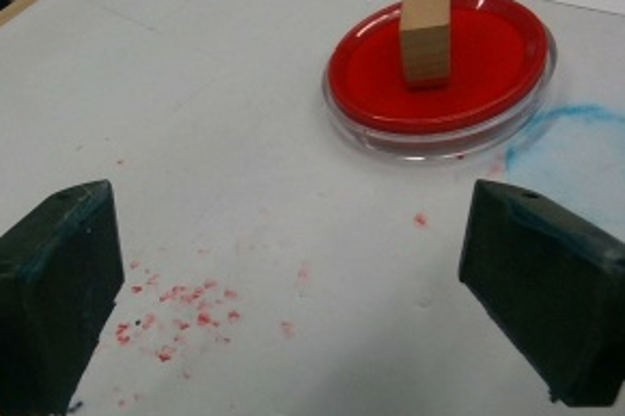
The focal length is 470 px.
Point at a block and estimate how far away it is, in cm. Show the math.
Position in the image: (425, 35)
Edge pixels: (399, 33), (449, 33)
Span in pixels = 449 − 399 = 50 px
Physical span ≈ 1.5 cm
Distance from the camera = focal length × physical span ÷ span in pixels = 470 × 1.5 ÷ 50 = 14.1 cm
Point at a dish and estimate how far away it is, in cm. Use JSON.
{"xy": [477, 82], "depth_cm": 15.9}
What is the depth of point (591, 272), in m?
0.07
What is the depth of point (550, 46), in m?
0.17
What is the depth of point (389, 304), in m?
0.14
